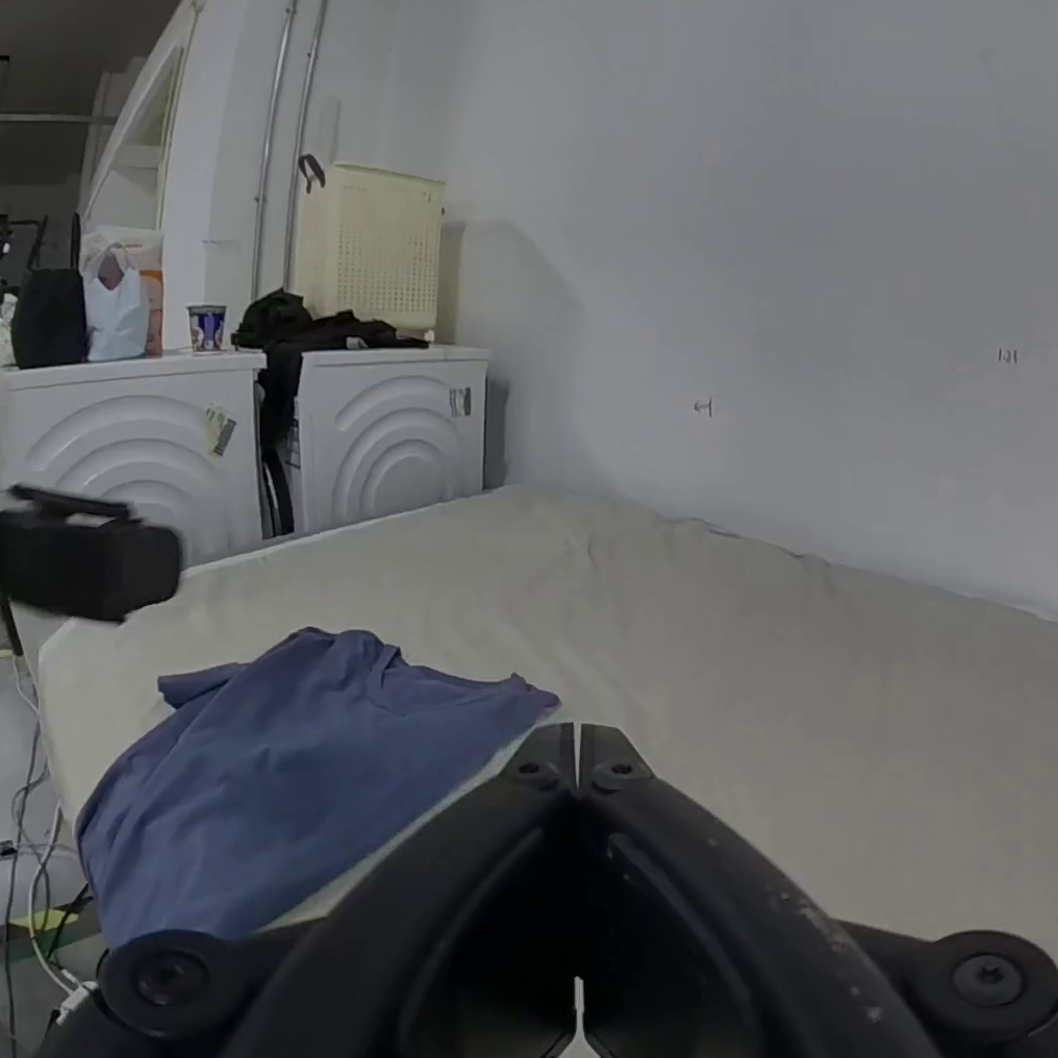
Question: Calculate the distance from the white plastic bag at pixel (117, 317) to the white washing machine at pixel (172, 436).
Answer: About 26.8 cm.

